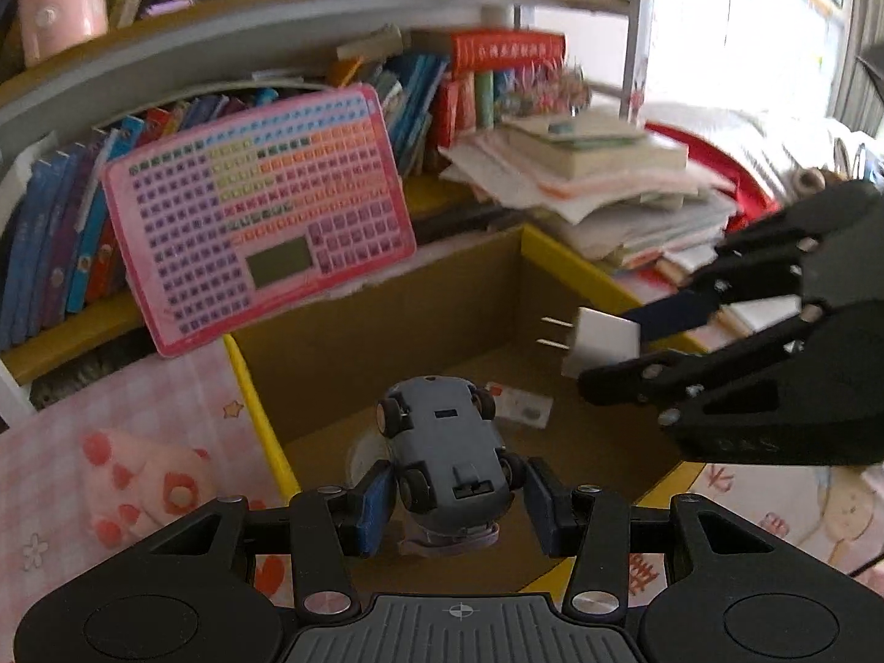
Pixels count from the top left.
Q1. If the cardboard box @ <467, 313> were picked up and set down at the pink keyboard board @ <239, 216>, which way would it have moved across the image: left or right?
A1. left

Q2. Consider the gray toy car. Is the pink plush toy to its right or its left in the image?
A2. left

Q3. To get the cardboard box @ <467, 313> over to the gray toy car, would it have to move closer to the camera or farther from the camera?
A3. closer

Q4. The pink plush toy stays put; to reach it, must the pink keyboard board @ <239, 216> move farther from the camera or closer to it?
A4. closer

